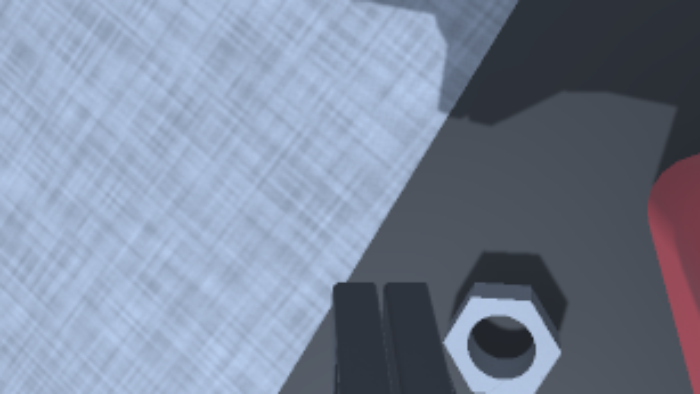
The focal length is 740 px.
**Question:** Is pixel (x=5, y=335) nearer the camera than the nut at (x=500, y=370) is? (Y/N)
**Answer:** N

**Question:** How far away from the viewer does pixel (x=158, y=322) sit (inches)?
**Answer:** 7.1 inches

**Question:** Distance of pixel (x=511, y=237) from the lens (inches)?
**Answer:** 6.2 inches

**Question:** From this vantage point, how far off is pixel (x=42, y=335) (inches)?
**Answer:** 7.5 inches

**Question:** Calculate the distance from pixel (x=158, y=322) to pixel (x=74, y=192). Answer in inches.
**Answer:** 1.5 inches

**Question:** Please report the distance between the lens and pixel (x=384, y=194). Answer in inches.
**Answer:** 6.4 inches

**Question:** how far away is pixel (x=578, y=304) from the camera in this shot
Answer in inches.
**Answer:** 6.2 inches

